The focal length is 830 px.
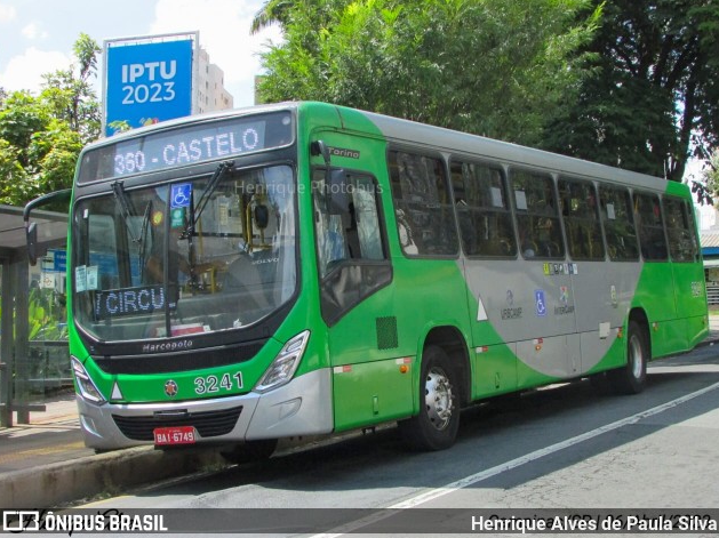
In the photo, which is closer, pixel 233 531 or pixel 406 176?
pixel 233 531

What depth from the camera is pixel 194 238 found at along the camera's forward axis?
7.45 m

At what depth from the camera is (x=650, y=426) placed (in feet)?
31.9

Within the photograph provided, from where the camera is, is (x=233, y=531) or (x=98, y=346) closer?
(x=233, y=531)

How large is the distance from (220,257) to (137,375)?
1.30 metres

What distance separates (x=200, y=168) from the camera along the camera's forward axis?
7.56 m

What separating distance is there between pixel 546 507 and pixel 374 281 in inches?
106

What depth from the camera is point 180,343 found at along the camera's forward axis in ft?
23.9

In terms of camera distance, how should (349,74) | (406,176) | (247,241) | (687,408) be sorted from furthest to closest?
(349,74) > (687,408) > (406,176) > (247,241)

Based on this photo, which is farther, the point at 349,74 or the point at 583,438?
the point at 349,74

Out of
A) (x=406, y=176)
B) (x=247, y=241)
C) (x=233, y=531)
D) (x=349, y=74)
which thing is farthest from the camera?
(x=349, y=74)

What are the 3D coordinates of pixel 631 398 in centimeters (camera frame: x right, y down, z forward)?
(417, 198, 1278)

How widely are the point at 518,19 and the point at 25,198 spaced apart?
8897 millimetres

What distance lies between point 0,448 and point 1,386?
6.19 ft

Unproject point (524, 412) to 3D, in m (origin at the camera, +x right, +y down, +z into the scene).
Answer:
(2.37, 2.08, 12.02)

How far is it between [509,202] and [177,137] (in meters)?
4.37

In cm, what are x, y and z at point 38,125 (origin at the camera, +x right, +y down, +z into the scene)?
(-591, -265, 1536)

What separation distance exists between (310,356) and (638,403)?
6.72 m

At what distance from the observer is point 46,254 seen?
467 inches

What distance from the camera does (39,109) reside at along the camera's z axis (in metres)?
15.6

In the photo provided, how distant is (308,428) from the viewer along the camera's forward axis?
22.8 ft

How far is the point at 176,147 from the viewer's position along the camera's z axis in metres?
7.79

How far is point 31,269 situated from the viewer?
42.4ft
